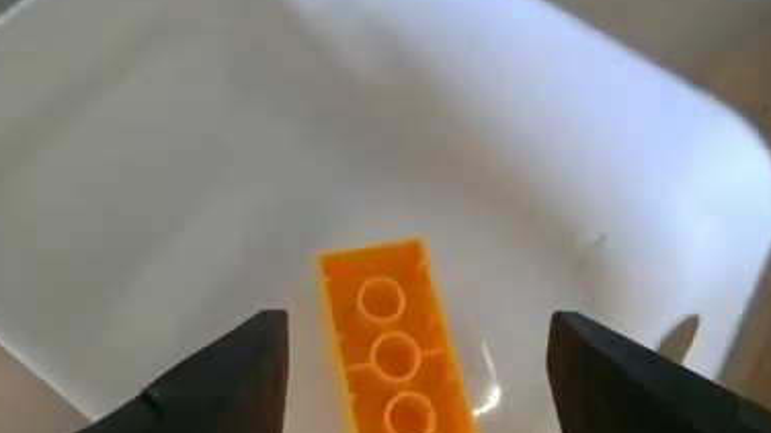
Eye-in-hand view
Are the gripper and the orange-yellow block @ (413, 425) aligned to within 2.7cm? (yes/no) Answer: No
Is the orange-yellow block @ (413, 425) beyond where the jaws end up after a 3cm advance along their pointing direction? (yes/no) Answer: Yes
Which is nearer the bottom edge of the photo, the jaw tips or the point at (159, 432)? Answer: The point at (159, 432)
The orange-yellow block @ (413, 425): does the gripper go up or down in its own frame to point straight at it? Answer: Down
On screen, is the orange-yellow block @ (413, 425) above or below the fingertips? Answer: Below
